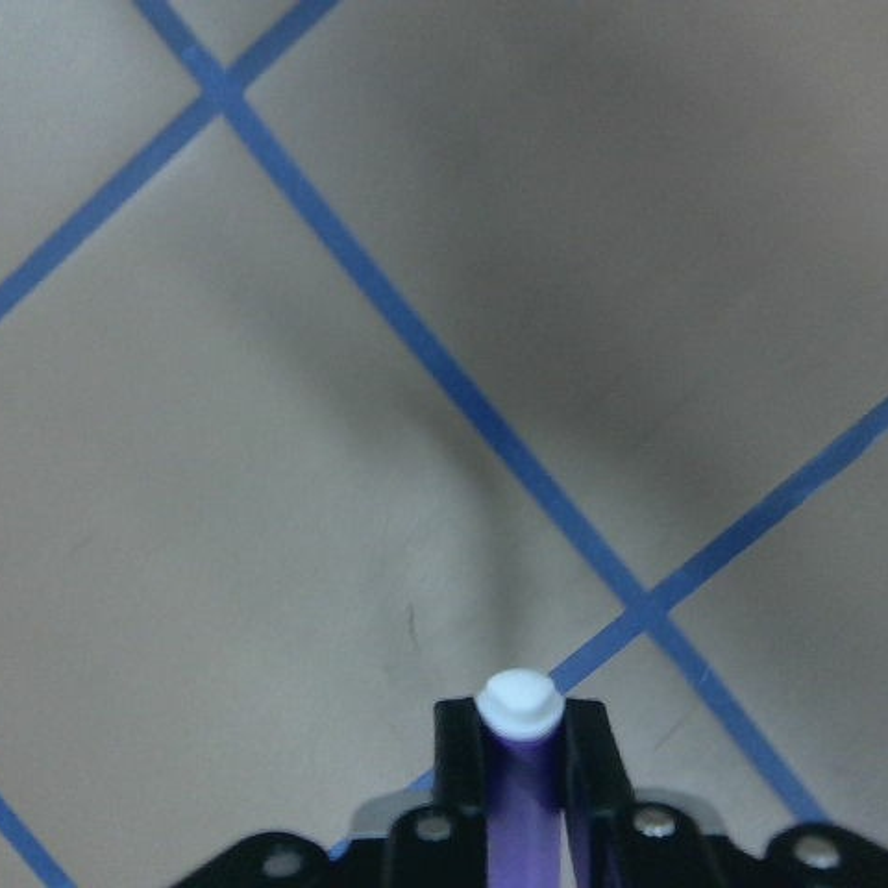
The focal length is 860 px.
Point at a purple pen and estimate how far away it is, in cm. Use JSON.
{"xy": [518, 703], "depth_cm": 15.0}
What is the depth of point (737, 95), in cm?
29.8
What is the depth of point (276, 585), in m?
0.32
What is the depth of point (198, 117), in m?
0.31
